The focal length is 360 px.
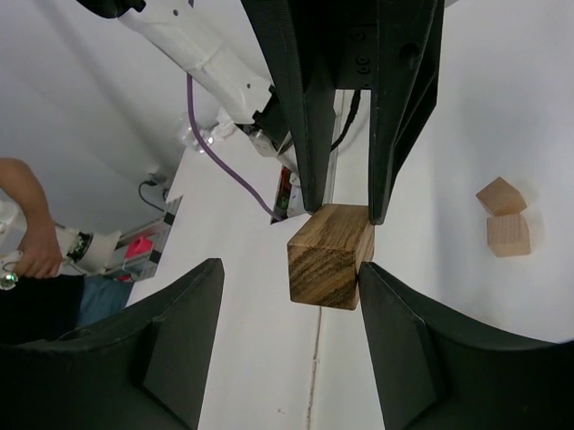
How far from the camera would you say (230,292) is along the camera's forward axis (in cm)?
60.9

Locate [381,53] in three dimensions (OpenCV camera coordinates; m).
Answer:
(0.037, -0.063, 0.139)

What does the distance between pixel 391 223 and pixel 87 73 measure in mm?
987

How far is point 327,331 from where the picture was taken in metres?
0.45

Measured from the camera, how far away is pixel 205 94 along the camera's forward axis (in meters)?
0.97

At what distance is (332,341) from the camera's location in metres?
0.43

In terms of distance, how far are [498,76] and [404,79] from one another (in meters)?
0.40

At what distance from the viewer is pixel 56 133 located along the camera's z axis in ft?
4.07

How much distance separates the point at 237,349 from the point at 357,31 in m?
0.48

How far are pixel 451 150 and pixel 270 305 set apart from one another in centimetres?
32.9

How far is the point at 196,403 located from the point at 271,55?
13.7 cm

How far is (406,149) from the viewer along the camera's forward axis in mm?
186

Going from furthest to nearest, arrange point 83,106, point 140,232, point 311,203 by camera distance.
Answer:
point 83,106 > point 140,232 > point 311,203

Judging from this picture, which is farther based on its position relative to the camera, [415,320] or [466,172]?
[466,172]

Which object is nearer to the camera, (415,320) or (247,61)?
(415,320)

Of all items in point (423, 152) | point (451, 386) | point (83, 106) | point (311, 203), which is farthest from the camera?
point (83, 106)

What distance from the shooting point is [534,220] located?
1.121ft

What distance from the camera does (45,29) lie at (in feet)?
3.00

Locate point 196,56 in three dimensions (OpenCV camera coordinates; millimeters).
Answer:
(-111, -193, 439)

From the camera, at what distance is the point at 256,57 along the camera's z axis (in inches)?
33.90

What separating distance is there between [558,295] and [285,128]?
37.9 centimetres

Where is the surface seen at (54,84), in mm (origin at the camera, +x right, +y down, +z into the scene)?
(-685, -385, 1061)

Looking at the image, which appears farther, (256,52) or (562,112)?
(256,52)
